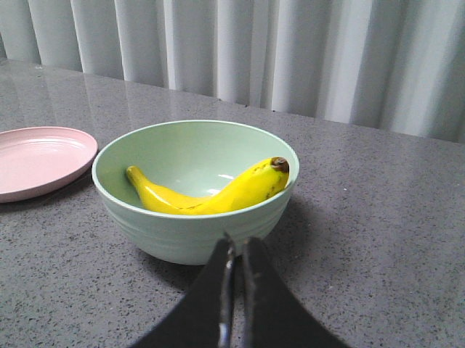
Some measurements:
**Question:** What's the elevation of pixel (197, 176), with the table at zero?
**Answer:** Its height is 1.3 in.

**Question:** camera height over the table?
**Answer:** It's 9.9 in up.

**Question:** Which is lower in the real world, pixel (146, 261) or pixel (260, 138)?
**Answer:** Pixel (146, 261) is lower.

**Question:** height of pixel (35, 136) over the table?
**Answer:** It's 0.8 in up.

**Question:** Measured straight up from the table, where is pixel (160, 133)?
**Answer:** Its height is 3.4 in.

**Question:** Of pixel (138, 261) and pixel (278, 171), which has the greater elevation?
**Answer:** Pixel (278, 171) is higher.

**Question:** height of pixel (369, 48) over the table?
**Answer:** Its height is 5.6 in.

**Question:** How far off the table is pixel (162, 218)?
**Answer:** It's 3.6 in up.

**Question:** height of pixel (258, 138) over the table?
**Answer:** It's 3.4 in up.

